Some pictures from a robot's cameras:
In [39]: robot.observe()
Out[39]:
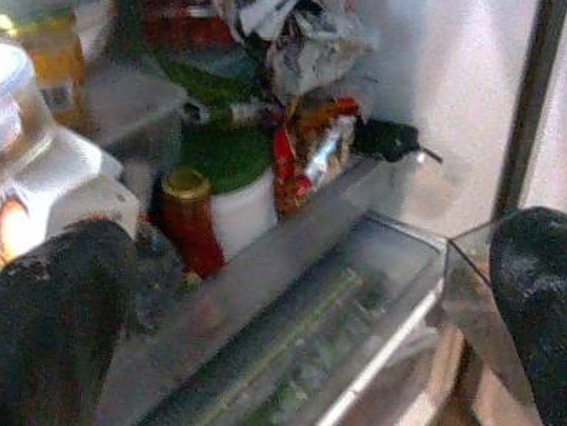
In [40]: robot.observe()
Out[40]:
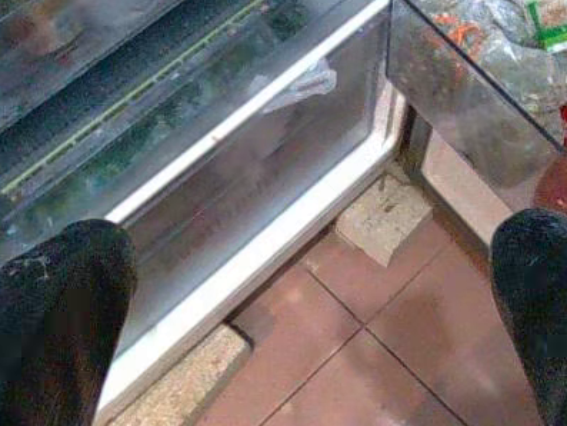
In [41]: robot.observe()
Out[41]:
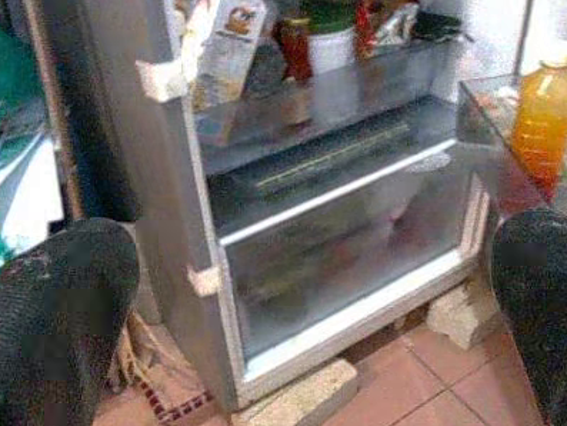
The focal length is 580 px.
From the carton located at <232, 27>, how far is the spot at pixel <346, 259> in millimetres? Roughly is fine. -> It's about 381 mm.
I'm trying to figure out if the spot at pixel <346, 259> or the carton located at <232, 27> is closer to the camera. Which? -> I'd say the carton located at <232, 27>.
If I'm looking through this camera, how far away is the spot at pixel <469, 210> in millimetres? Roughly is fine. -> Around 1001 mm.
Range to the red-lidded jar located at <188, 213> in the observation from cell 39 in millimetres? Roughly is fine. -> Estimated at 471 mm.
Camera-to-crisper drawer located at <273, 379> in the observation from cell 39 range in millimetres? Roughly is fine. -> It's 558 mm away.
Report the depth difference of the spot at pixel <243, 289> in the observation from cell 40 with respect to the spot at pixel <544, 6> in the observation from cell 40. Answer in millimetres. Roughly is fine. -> 349 mm more distance.
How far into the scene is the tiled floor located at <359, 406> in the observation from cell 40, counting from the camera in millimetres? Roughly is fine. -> The tiled floor located at <359, 406> in the observation from cell 40 sits about 735 mm away.
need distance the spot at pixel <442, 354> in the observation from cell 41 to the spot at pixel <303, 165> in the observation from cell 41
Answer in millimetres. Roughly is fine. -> Estimated: 441 mm.
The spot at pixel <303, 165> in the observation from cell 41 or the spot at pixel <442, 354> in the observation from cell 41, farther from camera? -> I'd go with the spot at pixel <442, 354> in the observation from cell 41.
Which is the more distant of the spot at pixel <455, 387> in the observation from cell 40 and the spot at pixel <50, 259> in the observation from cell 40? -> It would be the spot at pixel <455, 387> in the observation from cell 40.
